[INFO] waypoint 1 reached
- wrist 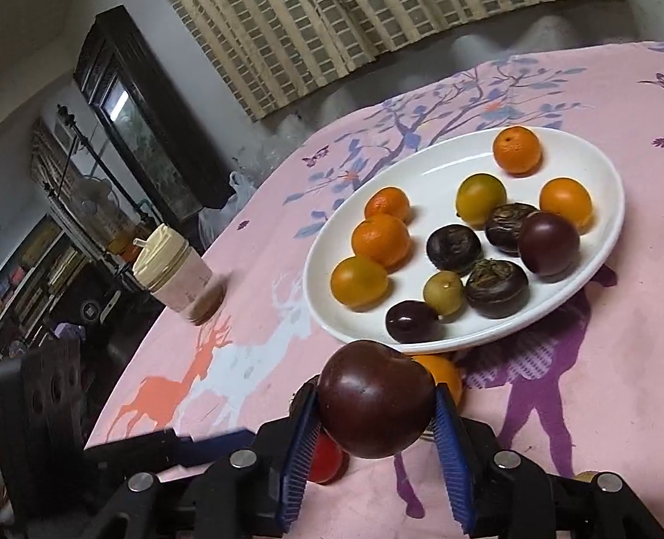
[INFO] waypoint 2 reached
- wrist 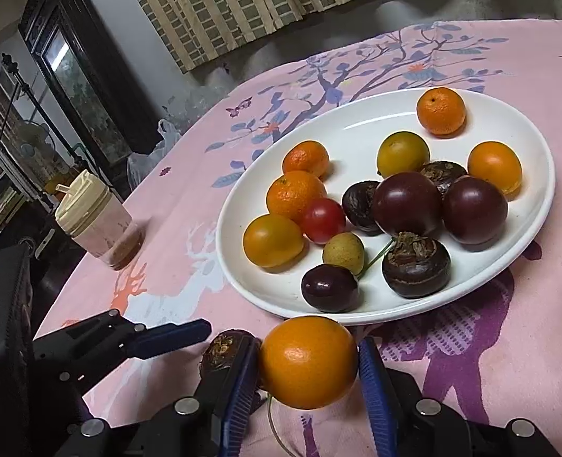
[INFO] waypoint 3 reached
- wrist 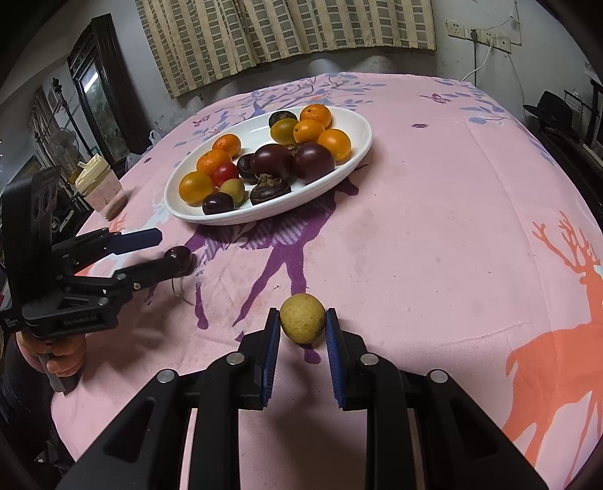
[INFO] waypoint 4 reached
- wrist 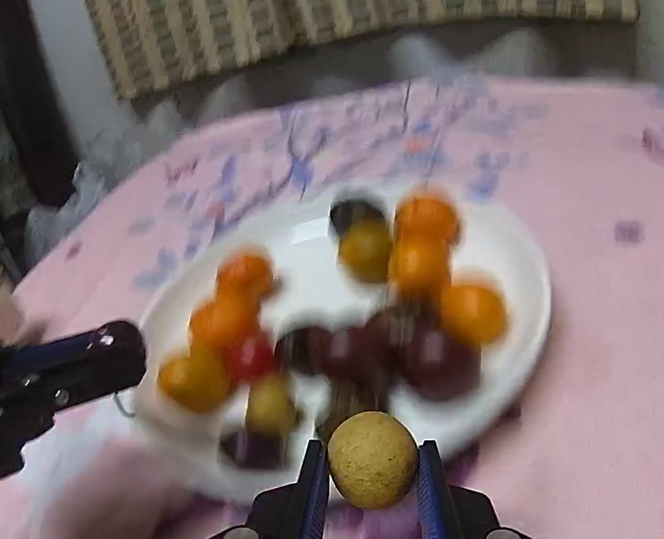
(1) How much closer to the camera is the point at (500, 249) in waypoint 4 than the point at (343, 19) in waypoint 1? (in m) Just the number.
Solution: 0.562
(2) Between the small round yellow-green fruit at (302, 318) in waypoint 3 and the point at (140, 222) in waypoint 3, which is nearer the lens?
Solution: small round yellow-green fruit at (302, 318) in waypoint 3
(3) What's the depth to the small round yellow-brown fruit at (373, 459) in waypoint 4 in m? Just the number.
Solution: 0.107
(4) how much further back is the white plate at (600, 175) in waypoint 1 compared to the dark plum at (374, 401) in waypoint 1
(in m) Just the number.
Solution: 0.088
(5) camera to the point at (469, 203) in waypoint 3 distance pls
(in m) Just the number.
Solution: 0.160
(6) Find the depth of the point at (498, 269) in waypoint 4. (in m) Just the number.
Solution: 0.265
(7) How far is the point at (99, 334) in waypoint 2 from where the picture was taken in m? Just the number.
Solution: 0.177
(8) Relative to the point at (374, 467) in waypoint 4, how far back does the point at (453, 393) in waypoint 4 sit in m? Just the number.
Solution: 0.085
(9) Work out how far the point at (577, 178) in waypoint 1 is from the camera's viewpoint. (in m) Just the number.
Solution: 0.218
